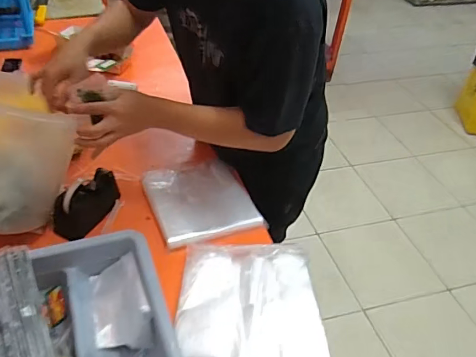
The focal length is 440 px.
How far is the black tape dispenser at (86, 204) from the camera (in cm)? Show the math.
Edge pixels: (54, 232), (114, 177)
Actual size ≈ 16.9 cm
Size in pixels = √((114 - 54)² + (232 - 177)²) = 81 px
Depth = focal length × actual size / size in pixels = 440 × 16.9 / 81 = 91.8 cm
